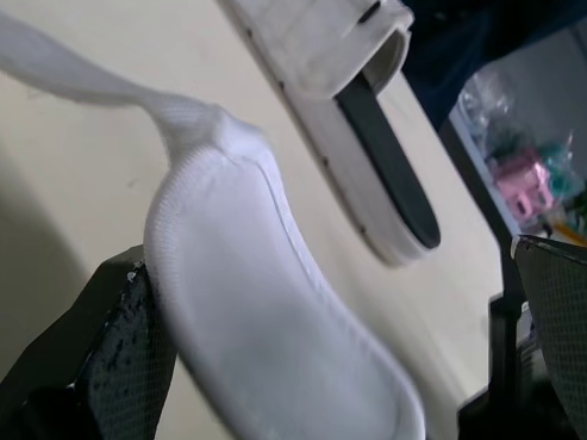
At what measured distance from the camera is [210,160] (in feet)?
0.287

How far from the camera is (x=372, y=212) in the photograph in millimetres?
266

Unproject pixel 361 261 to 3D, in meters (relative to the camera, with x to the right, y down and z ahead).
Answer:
(0.038, 0.023, 0.263)

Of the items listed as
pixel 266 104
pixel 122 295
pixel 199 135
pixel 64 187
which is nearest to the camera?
pixel 122 295

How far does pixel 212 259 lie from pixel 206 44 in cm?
18.7

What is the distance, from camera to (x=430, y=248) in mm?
281

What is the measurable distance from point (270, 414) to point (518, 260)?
0.217ft

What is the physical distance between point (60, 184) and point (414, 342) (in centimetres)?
21.3

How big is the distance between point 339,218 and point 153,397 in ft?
0.651

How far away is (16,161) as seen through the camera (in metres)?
0.125

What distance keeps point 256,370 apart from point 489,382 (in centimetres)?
11.7

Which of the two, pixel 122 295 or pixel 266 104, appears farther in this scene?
pixel 266 104

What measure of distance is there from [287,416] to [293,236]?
0.142ft

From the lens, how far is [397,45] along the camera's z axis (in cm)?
28.4

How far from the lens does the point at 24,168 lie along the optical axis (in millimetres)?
126

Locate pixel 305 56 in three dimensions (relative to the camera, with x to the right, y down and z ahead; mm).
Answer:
(7, -90, 255)

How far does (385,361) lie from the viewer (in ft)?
0.286

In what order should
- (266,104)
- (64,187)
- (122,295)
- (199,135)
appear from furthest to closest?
(266,104) > (64,187) > (199,135) > (122,295)

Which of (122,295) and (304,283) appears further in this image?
(304,283)

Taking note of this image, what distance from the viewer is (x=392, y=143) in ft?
0.994

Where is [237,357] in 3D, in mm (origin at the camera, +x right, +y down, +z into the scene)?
(-9, 22, 74)

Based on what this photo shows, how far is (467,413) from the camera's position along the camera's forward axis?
0.168 m
